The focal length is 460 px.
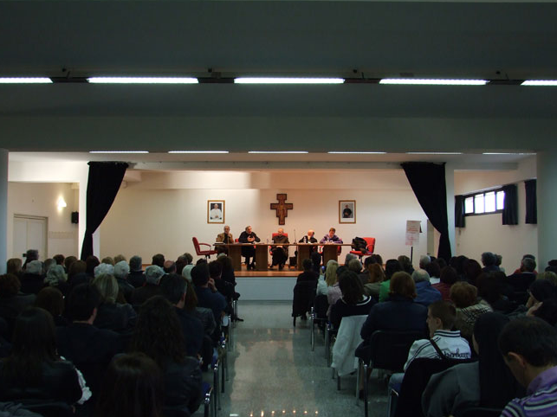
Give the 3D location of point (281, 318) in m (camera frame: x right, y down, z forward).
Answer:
(0.04, 1.90, 7.95)

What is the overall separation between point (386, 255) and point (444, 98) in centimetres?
913

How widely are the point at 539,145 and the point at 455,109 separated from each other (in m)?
1.70

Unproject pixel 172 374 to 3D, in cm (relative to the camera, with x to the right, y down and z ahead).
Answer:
(-51, 80, 221)

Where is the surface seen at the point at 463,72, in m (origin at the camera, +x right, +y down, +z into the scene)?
(2.06, -1.52, 5.18)

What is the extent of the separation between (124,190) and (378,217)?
8201 millimetres

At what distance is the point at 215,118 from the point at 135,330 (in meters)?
5.63

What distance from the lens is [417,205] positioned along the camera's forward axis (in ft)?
49.3

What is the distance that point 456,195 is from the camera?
14.6 metres

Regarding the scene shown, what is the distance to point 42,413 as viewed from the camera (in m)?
1.87

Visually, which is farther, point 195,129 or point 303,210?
point 303,210

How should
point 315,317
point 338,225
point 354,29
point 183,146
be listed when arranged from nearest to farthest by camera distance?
point 354,29
point 315,317
point 183,146
point 338,225

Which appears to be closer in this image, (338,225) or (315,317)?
(315,317)

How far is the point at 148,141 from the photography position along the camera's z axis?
752 centimetres

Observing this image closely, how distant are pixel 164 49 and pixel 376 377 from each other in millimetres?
3877

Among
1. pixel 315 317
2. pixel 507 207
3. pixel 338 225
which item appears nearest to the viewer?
pixel 315 317

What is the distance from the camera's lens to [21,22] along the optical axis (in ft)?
12.7

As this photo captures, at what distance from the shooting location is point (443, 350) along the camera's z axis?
8.85 feet

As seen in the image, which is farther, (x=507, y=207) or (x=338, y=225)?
(x=338, y=225)

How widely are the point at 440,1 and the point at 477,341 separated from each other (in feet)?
8.40

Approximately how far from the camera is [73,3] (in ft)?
11.5

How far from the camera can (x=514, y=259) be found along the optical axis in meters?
11.5

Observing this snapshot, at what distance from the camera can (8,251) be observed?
38.0 ft
